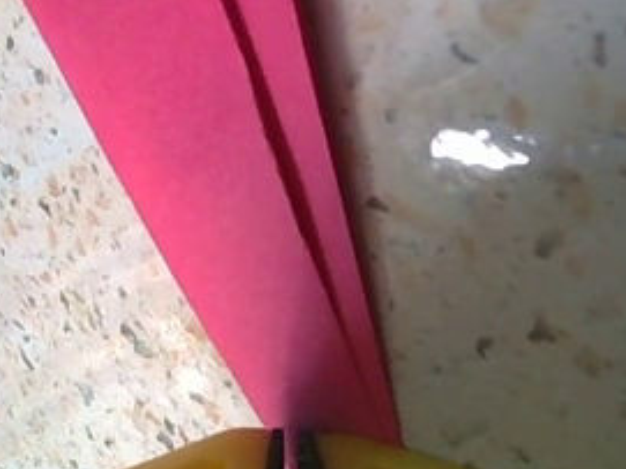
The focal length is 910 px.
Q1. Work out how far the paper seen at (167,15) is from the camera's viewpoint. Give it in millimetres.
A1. around 78mm

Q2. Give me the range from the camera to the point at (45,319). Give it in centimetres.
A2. around 13.4cm

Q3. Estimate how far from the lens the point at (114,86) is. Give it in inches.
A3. around 3.5in

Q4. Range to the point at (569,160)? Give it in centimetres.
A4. around 6.2cm

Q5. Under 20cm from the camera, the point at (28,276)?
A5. yes

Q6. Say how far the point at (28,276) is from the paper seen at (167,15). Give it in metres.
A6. around 0.066m

